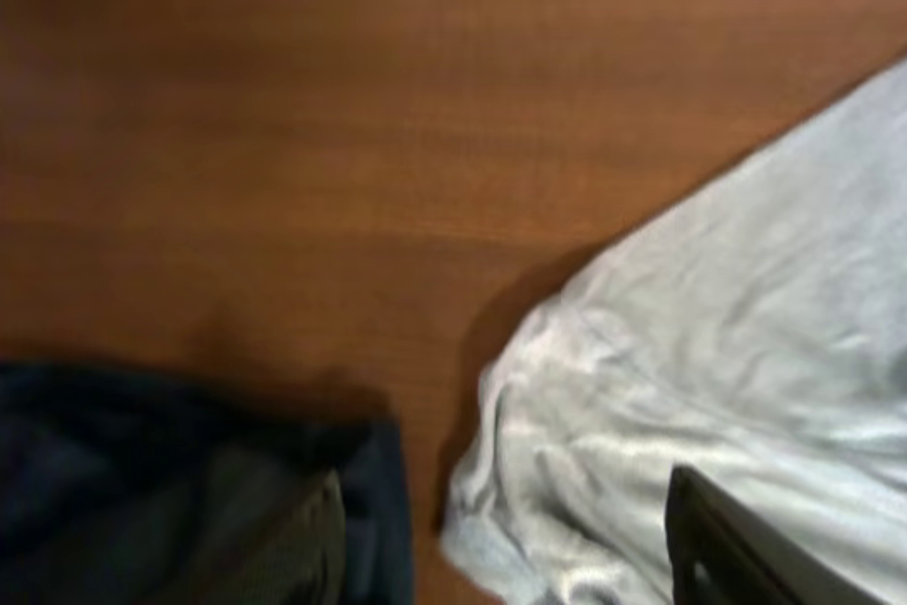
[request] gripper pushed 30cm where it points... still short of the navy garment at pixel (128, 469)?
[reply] no
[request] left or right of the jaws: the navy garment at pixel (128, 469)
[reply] left
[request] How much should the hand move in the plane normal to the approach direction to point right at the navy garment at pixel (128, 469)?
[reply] left by 16.4cm / down by 9.4cm
